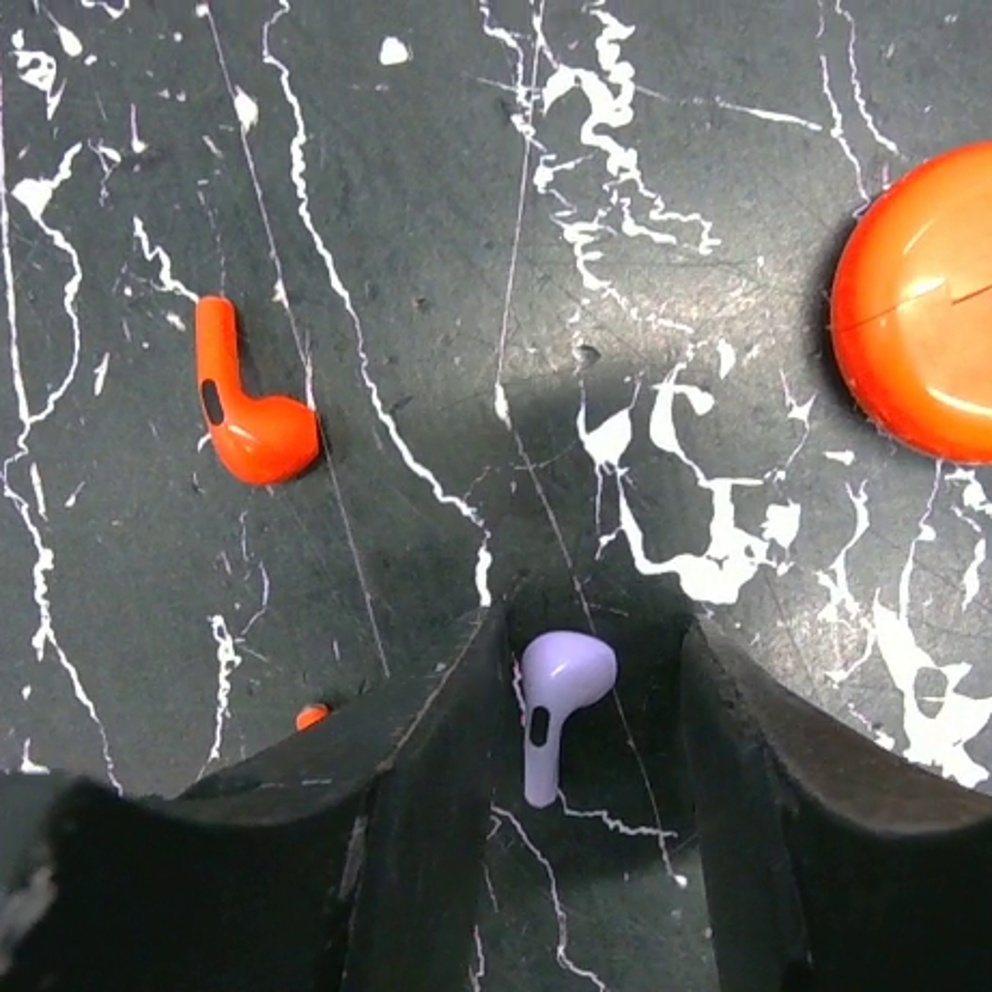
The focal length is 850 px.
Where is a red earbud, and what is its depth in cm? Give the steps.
Position in the image: (263, 435)
Endpoints: (196, 343), (295, 473)
Apparent span = sqrt((295 - 196)^2 + (473 - 343)^2) = 163 px
Physical span: about 2.6 cm
Depth = focal length * physical span / apparent span = 850 * 2.6 / 163 = 13.6 cm
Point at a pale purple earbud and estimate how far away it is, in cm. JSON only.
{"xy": [564, 665], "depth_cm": 14.2}
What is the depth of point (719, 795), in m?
0.098
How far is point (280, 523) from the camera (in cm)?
15.0
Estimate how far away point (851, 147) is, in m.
0.141
